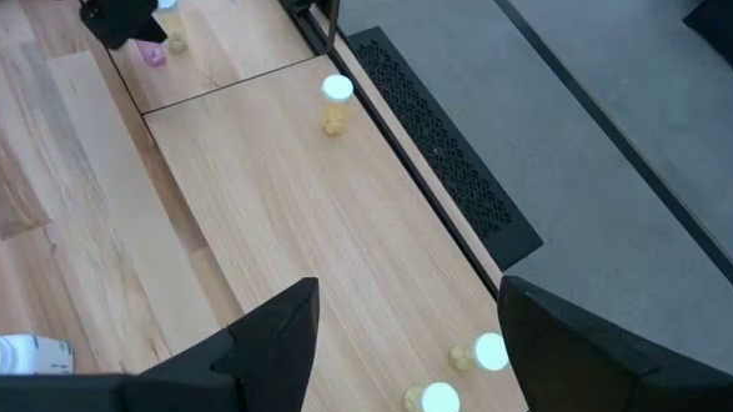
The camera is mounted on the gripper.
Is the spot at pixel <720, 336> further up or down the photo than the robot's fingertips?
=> down
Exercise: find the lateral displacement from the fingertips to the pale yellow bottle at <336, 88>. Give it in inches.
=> 1.7 inches to the left
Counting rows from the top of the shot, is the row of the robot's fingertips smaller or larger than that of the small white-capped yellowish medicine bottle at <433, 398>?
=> smaller
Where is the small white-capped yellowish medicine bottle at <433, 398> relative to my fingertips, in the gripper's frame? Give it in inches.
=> 1.2 inches to the right / 5.9 inches down / 4.7 inches forward
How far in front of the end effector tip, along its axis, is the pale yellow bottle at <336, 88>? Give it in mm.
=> 281 millimetres
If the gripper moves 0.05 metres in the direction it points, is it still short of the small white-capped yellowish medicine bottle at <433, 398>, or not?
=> yes
